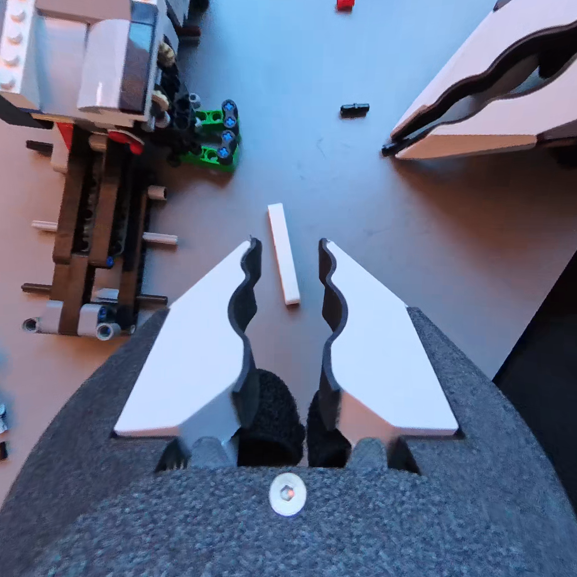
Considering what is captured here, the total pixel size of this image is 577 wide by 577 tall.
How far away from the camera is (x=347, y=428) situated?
0.074 m

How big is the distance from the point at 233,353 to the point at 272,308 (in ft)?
0.305

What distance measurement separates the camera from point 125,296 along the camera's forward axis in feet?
0.517

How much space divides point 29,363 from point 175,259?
0.089 m

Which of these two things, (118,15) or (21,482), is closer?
(21,482)

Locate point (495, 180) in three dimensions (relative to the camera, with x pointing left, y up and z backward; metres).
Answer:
(-0.126, 0.066, -0.185)

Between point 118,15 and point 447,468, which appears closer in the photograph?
point 447,468

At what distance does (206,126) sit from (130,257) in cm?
7.9

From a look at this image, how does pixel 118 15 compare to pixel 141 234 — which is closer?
pixel 118 15

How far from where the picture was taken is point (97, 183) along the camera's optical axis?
0.511 feet

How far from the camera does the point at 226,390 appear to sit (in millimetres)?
71

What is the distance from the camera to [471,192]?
0.184m

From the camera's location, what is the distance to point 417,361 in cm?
7.8

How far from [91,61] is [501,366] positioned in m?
0.260

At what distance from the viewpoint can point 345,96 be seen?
0.178m

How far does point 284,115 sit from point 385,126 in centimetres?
6.0

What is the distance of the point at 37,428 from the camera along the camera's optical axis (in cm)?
16.2

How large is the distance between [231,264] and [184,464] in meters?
0.067

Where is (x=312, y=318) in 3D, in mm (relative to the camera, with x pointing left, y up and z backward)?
(-13, -16, -175)

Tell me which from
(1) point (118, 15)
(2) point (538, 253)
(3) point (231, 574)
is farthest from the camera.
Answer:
(2) point (538, 253)

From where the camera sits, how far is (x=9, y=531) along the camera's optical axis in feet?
0.166

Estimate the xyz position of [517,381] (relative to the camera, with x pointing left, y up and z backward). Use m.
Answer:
(-0.136, -0.055, -0.185)

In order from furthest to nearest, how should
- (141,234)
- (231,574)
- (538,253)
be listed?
(538,253) > (141,234) > (231,574)
